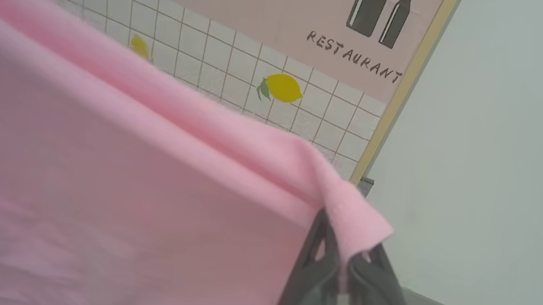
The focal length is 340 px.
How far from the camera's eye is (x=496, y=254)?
782 millimetres

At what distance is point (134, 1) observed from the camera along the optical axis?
0.680 meters

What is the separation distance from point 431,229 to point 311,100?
470 millimetres

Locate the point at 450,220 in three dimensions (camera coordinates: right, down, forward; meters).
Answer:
(0.443, 0.168, 0.786)

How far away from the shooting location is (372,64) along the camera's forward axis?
23.02 inches

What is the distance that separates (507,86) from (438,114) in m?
0.141

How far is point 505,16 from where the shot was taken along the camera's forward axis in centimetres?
59.4

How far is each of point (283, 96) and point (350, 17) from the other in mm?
180

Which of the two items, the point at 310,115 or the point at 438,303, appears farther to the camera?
the point at 438,303

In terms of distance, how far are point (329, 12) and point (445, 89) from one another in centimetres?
29.5

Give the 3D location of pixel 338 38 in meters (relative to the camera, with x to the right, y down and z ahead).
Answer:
(0.114, -0.192, 0.588)

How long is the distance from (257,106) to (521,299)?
86.9cm

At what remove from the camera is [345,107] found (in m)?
0.626

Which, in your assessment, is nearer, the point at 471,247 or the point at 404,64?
the point at 404,64

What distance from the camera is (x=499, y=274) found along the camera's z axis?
2.624 ft

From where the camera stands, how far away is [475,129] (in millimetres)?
686

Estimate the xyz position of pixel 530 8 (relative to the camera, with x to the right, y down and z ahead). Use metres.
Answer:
(0.474, -0.269, 0.580)

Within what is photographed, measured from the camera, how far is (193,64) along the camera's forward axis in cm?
69.0

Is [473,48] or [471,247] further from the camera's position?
[471,247]

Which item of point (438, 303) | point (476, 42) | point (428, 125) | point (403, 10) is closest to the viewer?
point (403, 10)

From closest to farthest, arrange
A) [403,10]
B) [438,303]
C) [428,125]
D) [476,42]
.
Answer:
[403,10], [476,42], [428,125], [438,303]

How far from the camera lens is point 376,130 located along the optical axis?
0.624 meters

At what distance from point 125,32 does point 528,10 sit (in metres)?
0.747
